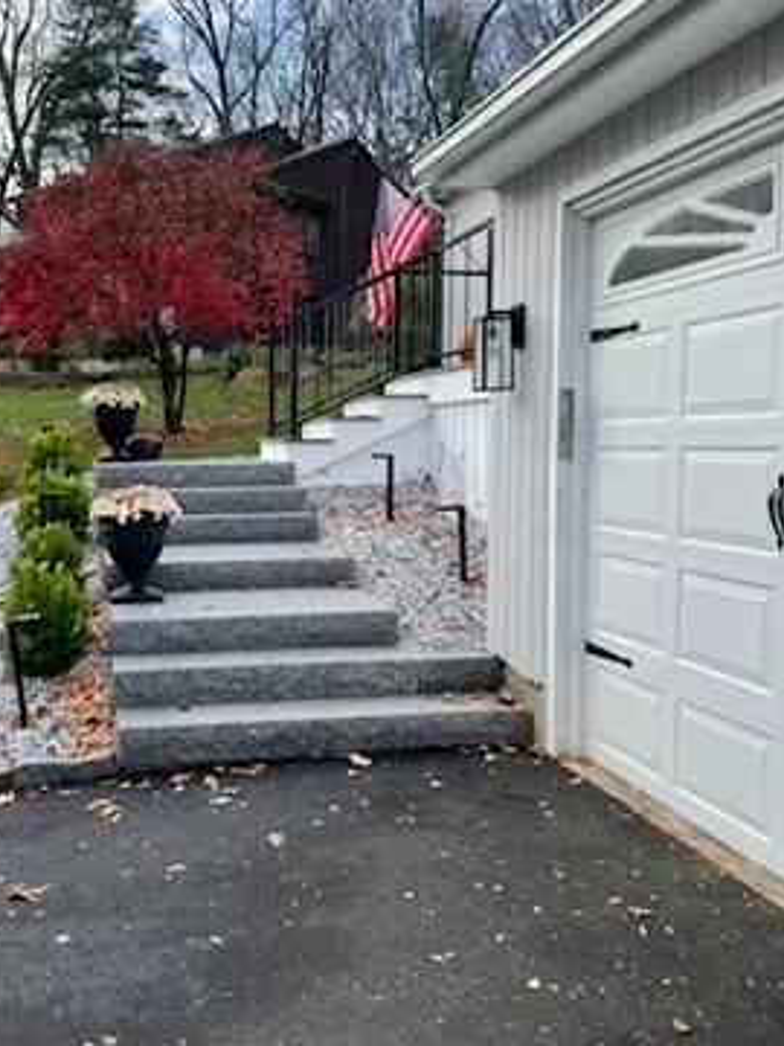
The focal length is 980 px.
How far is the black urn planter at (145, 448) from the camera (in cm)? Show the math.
Opposite edges: (125, 446), (165, 446)
Real size ~ 31.0 cm
Size in pixels = 165 - 125 = 40 px
Depth = focal length * real size / size in pixels = 980 * 31.0 / 40 = 759.5 cm
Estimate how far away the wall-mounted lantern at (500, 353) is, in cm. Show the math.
Opposite edges: (500, 309), (500, 392)
Real size ~ 37.4 cm
Size in pixels = 392 - 309 = 83 px
Depth = focal length * real size / size in pixels = 980 * 37.4 / 83 = 441.6 cm
